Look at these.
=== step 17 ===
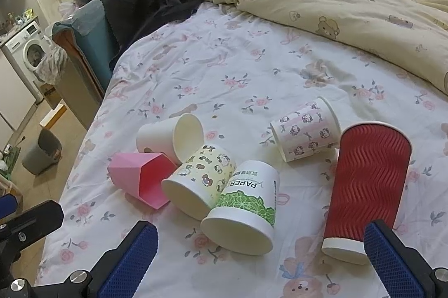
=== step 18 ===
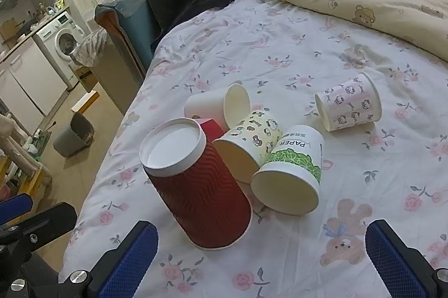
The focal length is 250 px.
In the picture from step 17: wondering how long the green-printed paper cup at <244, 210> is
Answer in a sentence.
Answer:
Judging from the image, the green-printed paper cup at <244, 210> is about 9.7cm long.
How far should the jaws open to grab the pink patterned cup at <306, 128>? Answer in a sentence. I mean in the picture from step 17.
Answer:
The pink patterned cup at <306, 128> measures 7.5cm across.
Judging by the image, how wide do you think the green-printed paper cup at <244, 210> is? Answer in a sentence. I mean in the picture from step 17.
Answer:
The green-printed paper cup at <244, 210> is approximately 5.8cm in width.
